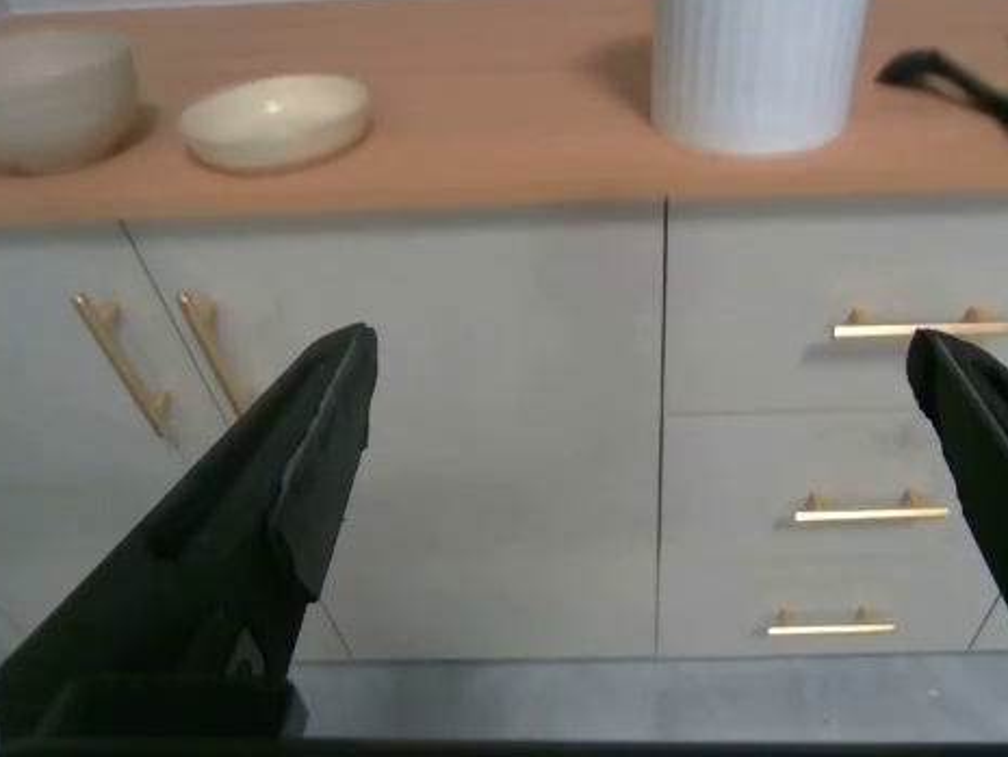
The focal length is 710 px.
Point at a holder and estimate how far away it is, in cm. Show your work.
Pixel: (759, 57)
Edges: (653, 66), (855, 66)
Apparent size = 855 − 653 = 202 px
Physical size ≈ 12.9 cm
Depth = focal length × physical size / apparent size = 710 × 12.9 / 202 = 45.3 cm
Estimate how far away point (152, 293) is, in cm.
52.6
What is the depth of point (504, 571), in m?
0.762
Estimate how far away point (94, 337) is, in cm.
55.6
